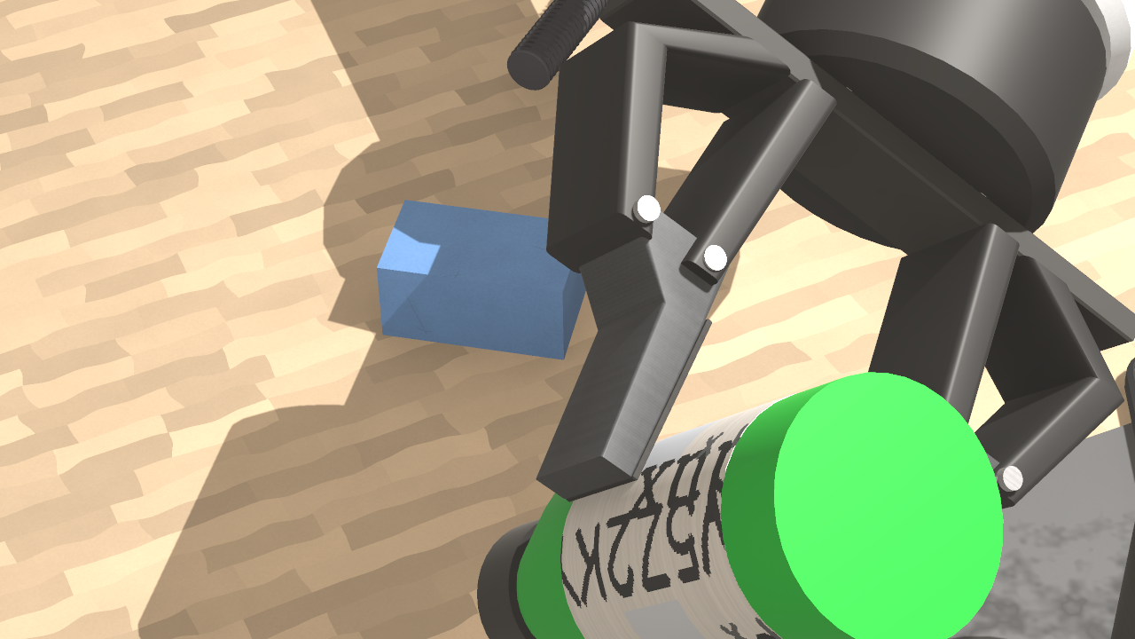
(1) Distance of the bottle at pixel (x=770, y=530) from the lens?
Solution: 37.0 cm.
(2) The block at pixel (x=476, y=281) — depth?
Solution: 70.9 cm.
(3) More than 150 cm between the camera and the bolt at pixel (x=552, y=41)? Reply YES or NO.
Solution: NO.
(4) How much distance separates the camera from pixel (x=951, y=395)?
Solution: 44.3 cm.
